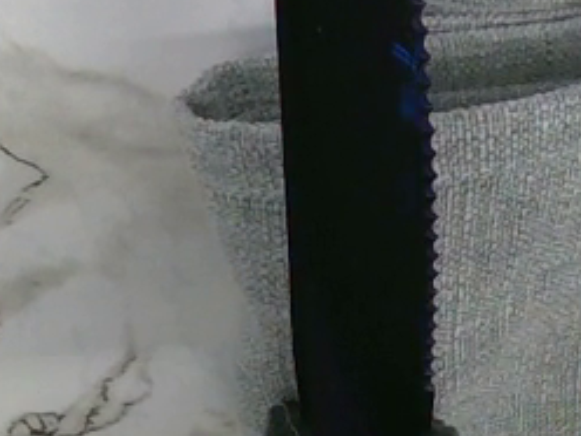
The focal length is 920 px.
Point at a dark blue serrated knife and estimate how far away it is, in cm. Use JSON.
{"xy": [354, 109], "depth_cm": 10.6}
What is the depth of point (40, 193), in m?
0.144
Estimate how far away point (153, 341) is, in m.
0.162
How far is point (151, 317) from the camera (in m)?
0.160
